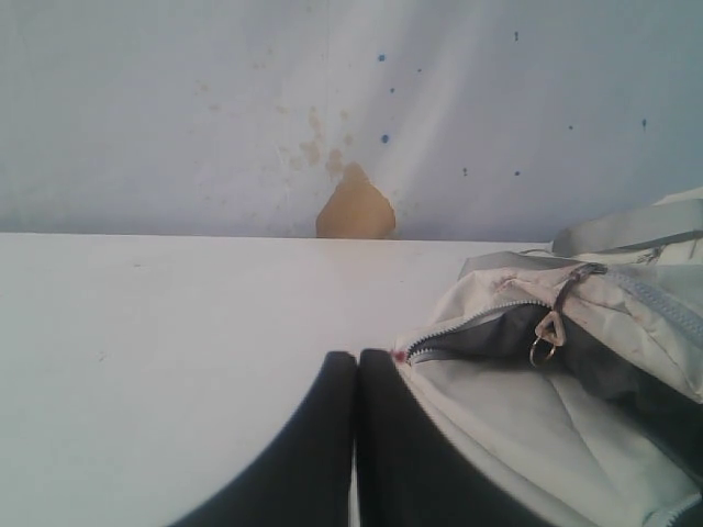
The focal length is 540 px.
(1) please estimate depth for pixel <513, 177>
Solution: 30.7 inches
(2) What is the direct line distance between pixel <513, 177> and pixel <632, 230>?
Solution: 7.9 inches
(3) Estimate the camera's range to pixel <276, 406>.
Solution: 16.8 inches
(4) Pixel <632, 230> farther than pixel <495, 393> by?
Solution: 8.1 inches
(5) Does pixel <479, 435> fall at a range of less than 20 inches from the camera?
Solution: yes
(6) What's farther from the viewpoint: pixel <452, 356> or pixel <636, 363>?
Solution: pixel <452, 356>
